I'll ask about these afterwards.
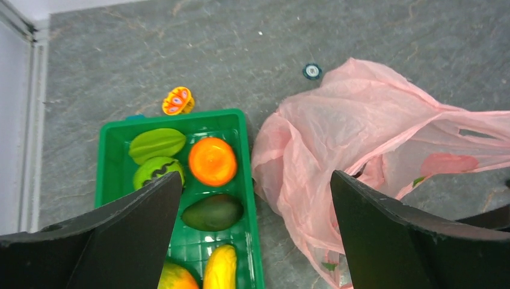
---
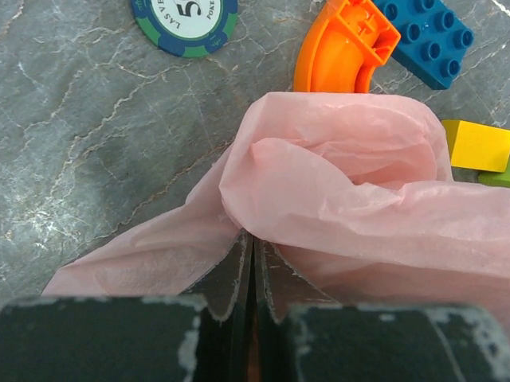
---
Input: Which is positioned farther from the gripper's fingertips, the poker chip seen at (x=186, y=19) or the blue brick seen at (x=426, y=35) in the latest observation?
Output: The blue brick.
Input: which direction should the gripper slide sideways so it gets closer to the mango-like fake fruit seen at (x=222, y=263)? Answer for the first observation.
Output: Left.
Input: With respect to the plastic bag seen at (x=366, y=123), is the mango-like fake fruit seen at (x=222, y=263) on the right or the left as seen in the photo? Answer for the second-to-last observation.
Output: Left.
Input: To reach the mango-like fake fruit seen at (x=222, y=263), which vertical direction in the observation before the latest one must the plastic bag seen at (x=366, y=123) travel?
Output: Down.
